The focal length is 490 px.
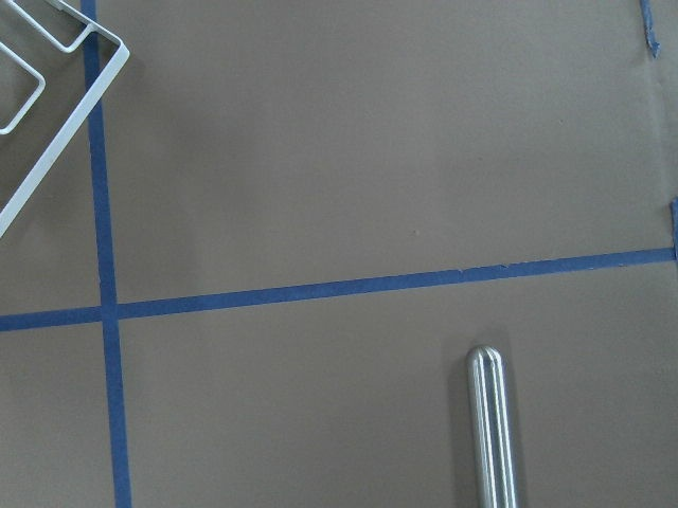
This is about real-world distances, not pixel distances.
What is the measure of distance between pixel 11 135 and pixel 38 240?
71mm

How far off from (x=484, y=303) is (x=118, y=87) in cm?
28.7

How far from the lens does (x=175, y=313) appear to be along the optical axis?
0.320m

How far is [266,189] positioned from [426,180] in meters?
0.111

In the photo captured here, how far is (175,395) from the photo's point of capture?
316 mm

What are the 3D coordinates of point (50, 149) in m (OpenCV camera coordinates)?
(-0.187, -0.069, 0.317)

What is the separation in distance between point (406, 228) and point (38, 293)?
0.797 ft

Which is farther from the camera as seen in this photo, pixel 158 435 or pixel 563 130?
pixel 563 130

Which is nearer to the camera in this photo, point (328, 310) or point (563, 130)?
point (328, 310)

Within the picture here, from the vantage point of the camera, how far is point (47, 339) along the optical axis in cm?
31.2

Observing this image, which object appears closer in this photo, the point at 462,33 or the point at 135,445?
the point at 135,445

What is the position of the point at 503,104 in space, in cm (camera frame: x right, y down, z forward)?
(11.8, -10.9, 35.3)

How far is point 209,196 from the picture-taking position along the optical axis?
32.8 cm

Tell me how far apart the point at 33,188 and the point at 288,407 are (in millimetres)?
217

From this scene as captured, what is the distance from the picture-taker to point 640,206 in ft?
1.170

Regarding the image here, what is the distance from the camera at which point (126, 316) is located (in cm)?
31.7

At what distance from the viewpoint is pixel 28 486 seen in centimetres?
30.4

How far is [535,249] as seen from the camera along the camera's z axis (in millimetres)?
347

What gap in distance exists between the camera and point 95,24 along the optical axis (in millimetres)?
317

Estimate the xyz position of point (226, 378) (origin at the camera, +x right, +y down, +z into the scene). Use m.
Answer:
(-0.074, 0.079, 0.320)

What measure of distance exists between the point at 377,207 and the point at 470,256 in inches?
2.88
